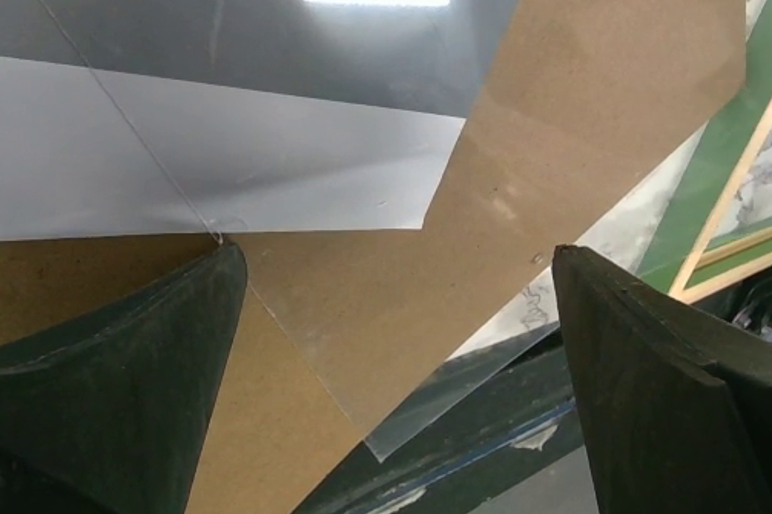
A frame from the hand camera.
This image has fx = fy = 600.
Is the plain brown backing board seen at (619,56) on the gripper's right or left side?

right

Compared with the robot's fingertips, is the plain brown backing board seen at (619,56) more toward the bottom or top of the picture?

top

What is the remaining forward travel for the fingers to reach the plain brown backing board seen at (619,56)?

about 8 cm

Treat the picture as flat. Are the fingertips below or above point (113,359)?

above

